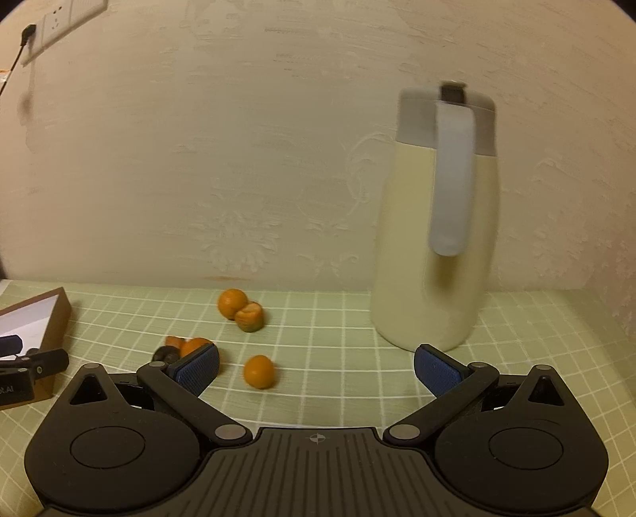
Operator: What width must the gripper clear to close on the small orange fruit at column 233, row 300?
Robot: about 39 mm
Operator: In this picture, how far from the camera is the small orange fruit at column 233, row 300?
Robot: about 353 mm
